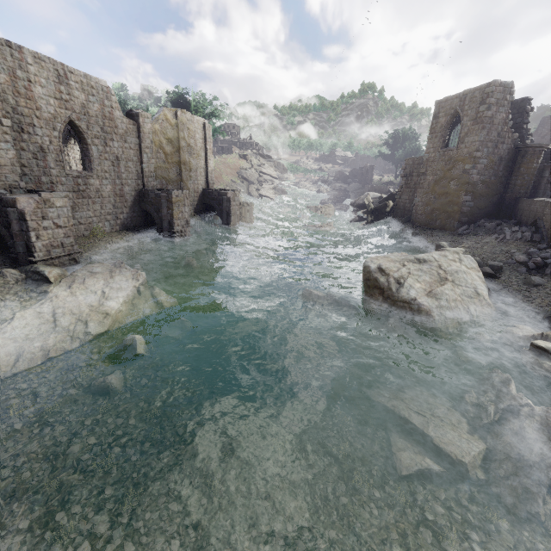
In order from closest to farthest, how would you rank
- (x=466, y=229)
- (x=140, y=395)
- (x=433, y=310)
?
1. (x=140, y=395)
2. (x=433, y=310)
3. (x=466, y=229)

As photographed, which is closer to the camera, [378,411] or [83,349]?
[378,411]

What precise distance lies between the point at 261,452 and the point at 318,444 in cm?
163

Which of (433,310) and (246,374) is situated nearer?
(246,374)

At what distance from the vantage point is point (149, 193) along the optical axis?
71.3 ft

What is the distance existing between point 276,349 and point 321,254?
48.1 feet

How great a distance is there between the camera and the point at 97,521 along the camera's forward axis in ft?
18.5

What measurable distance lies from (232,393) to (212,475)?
2.67 meters

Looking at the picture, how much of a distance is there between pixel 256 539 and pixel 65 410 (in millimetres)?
6148

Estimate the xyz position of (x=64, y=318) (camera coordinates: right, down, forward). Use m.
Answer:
(-8.07, 1.63, 10.52)

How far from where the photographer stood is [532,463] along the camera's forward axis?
21.4 feet

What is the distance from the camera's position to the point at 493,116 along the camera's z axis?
21.2 metres

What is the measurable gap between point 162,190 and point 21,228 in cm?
998

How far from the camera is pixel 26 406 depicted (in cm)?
764

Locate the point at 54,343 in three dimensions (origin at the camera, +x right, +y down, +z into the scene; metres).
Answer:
(-7.61, 2.36, 9.49)

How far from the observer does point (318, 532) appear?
5.81m

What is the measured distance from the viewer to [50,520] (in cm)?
559

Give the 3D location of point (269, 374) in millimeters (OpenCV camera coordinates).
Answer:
(-241, 3673, 10266)

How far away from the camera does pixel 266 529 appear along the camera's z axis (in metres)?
5.84

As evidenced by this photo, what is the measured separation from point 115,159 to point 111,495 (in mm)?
20397

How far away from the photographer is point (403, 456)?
7223mm

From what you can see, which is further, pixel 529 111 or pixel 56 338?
pixel 529 111

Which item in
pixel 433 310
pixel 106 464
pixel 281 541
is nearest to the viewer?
pixel 281 541
